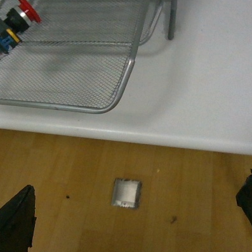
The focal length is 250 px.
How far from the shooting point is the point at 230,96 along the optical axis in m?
0.349

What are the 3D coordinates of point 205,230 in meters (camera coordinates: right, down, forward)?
(0.301, 0.395, 0.971)

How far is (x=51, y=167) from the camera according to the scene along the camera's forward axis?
3.862 feet

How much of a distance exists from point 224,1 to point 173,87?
0.204 meters

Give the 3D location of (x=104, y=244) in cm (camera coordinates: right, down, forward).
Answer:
(-8.2, 46.3, 97.6)

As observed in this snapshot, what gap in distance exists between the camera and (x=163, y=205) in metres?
1.034

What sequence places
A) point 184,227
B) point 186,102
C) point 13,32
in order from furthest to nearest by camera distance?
1. point 184,227
2. point 186,102
3. point 13,32

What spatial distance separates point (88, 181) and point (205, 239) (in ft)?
1.714

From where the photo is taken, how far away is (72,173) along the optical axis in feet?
3.775

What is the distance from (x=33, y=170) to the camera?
1.182m

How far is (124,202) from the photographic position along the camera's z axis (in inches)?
41.57

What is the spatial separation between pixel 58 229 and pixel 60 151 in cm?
36.5

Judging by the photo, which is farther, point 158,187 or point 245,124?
point 158,187

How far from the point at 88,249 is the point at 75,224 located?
11.5cm

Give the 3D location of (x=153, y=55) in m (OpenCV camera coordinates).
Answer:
(0.042, -0.110, 0.401)

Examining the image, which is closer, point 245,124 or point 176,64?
point 245,124

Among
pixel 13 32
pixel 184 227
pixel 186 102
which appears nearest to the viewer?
pixel 13 32

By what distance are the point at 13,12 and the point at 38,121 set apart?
14.7 cm

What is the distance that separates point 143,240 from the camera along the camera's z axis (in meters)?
0.969

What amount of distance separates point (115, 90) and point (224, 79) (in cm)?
19.0

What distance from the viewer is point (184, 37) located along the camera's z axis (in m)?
0.412

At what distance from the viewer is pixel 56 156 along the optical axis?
1205 mm
